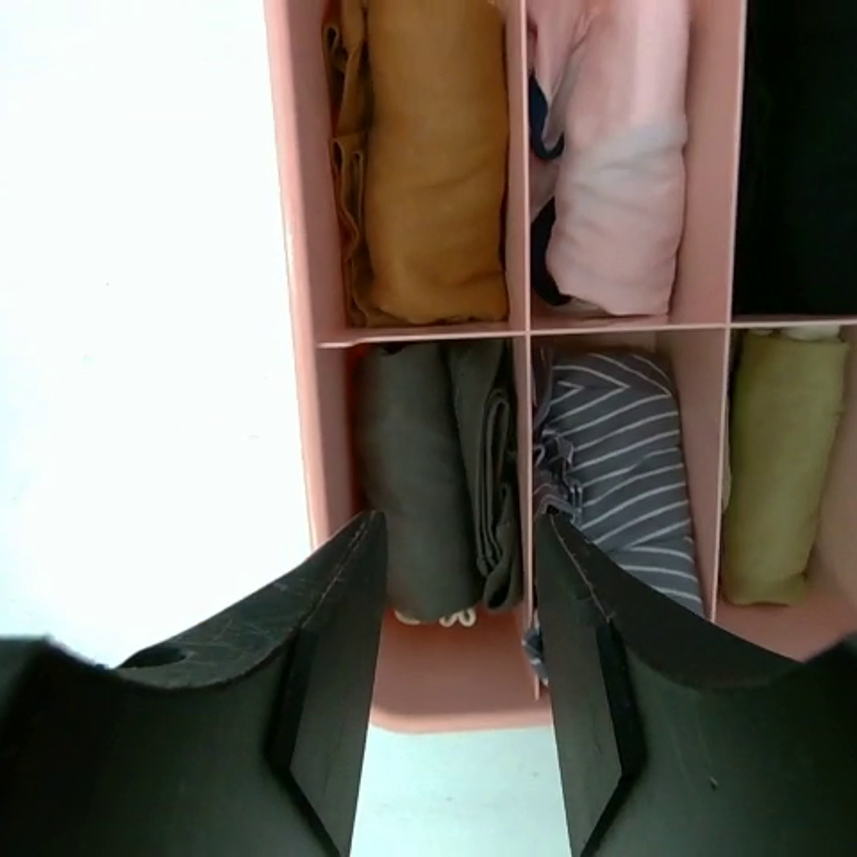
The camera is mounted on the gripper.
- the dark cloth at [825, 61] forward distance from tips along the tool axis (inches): 5
